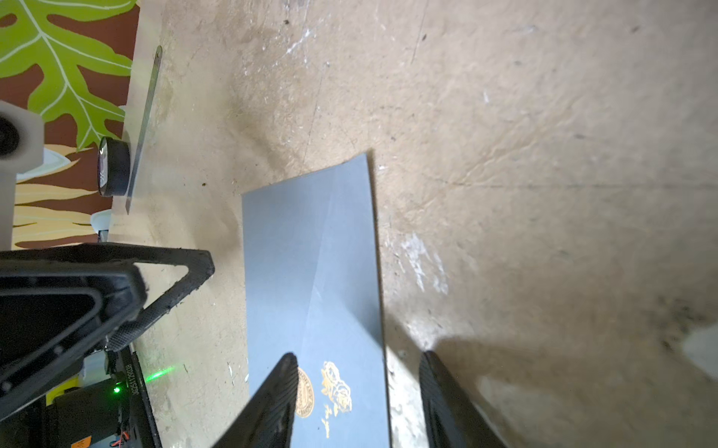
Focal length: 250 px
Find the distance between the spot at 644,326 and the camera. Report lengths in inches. 2.5
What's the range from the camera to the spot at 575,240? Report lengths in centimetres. 7.2
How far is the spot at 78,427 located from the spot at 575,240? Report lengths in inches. 18.9
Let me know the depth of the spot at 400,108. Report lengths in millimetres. 106
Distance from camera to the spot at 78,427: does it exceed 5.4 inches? yep
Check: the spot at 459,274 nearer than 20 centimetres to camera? yep
